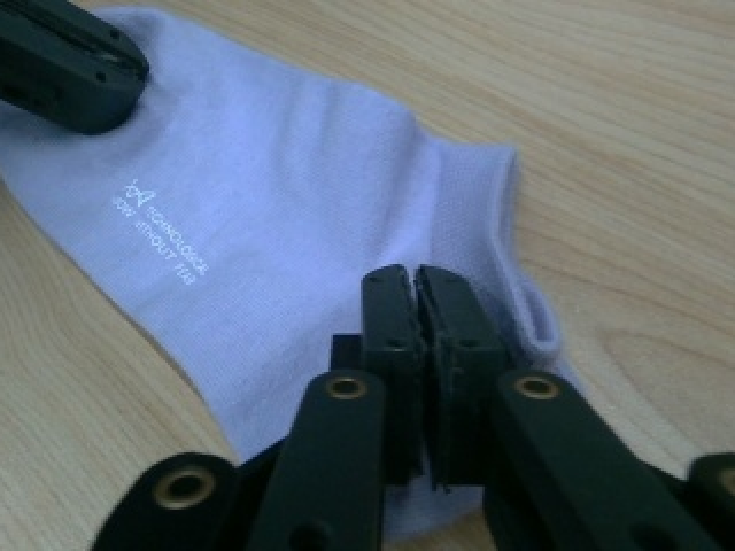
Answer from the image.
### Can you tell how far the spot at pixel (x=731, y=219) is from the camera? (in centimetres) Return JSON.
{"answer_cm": 11.9}

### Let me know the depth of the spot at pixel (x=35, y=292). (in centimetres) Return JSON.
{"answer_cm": 13.6}

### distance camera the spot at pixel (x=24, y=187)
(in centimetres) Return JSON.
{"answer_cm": 15.2}

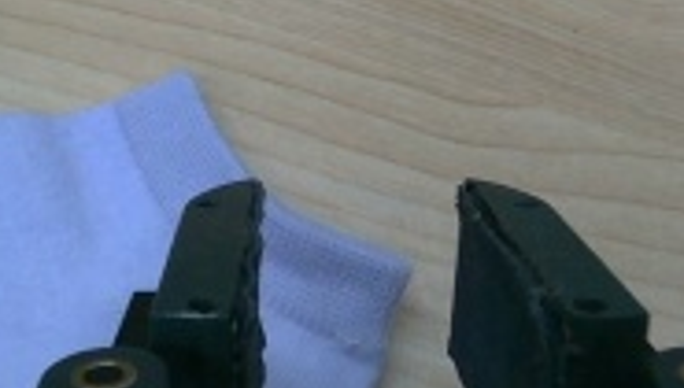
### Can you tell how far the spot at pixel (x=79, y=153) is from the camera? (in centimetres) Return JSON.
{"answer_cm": 15.9}

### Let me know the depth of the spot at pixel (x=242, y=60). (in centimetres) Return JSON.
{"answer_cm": 17.1}

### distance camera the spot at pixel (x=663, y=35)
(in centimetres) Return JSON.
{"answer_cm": 17.4}

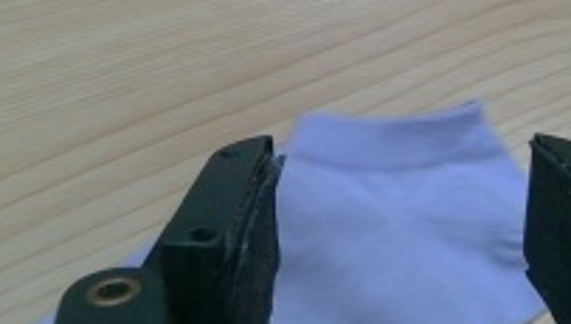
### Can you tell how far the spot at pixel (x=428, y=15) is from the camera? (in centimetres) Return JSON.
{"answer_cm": 23.5}

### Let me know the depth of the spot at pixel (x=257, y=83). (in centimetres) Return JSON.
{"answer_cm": 21.9}

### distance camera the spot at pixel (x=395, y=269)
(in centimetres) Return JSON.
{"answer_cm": 17.2}

